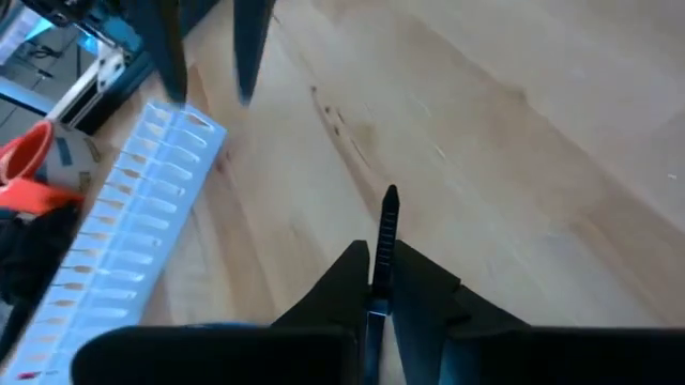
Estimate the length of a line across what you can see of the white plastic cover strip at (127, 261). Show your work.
Actual size ≈ 6.9 cm
Edges: (78, 235), (157, 277)
Size in the image = √((157 - 78)² + (277 - 235)²) = 89 px
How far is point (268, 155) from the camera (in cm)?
26.0
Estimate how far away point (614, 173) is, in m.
0.145
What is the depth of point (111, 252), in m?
0.242
